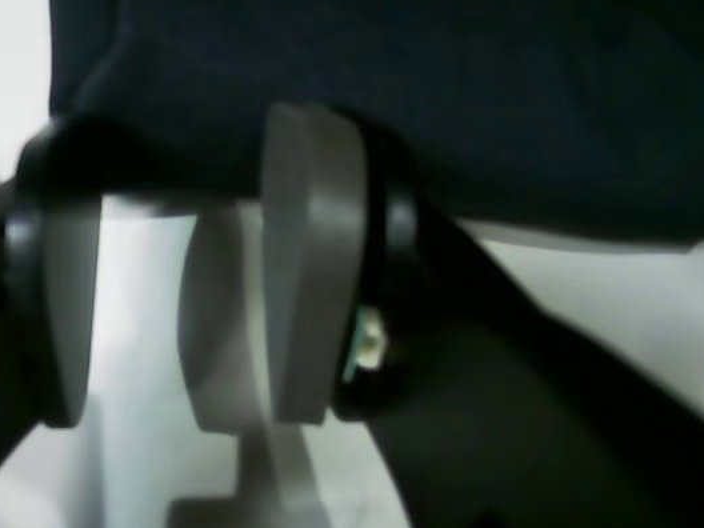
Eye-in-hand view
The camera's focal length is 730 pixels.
Input: What's the camera depth reading for the point at (x=383, y=351)?
A: 9.1cm
B: 4.2cm
Output: A
Input: From this vantage point, how far off is the point at (x=668, y=148)?
A: 35.5cm
B: 143.0cm
C: 71.2cm
D: 17.7cm
Output: D
Input: Which sits further from the lens, the point at (x=488, y=430) or the point at (x=270, y=428)?
A: the point at (x=488, y=430)
B: the point at (x=270, y=428)
Output: B
Input: whether the point at (x=75, y=436) is farther from the viewer than the point at (x=410, y=454)
A: No
B: Yes
Output: B
Input: Judge whether the point at (x=194, y=419) lies more than 19cm away from the camera.
A: No
B: Yes
Output: A
Input: How far is the point at (x=194, y=419) away from the point at (x=668, y=148)?
A: 2.5cm
B: 5.5cm
C: 12.0cm
Output: C
Input: what's the real distance the point at (x=75, y=436) to the point at (x=410, y=454)
A: 10.1cm
B: 7.1cm
Output: B
